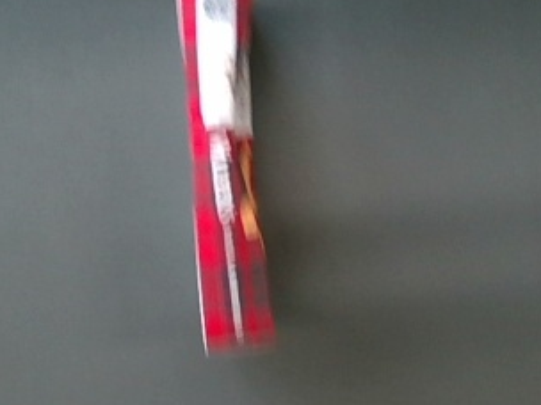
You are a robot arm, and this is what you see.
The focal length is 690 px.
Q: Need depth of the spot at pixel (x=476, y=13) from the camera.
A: 19.2in from the camera.
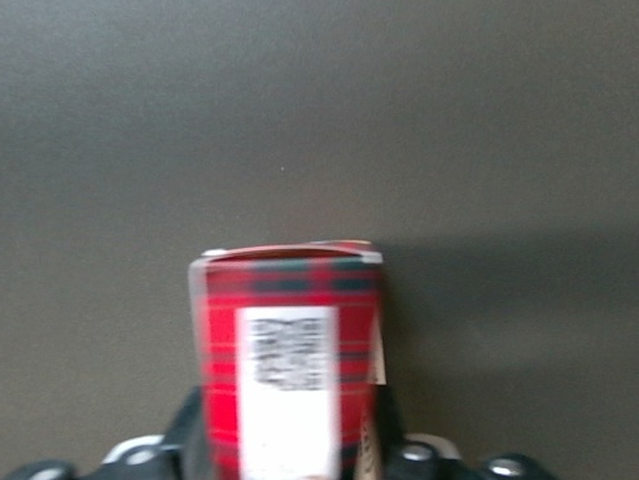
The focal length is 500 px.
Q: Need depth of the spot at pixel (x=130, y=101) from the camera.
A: 8.7in from the camera.
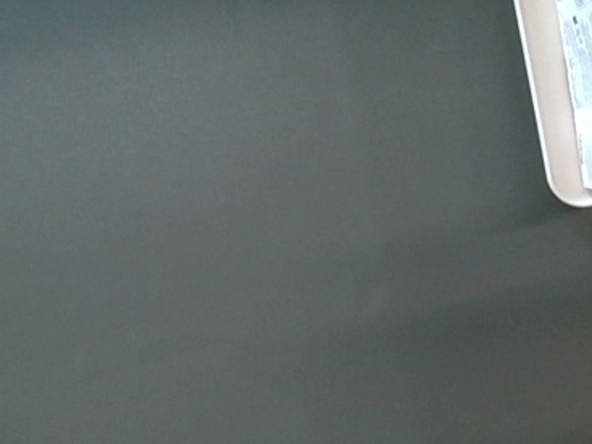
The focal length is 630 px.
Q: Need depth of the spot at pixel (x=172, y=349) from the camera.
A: 23.8in from the camera.
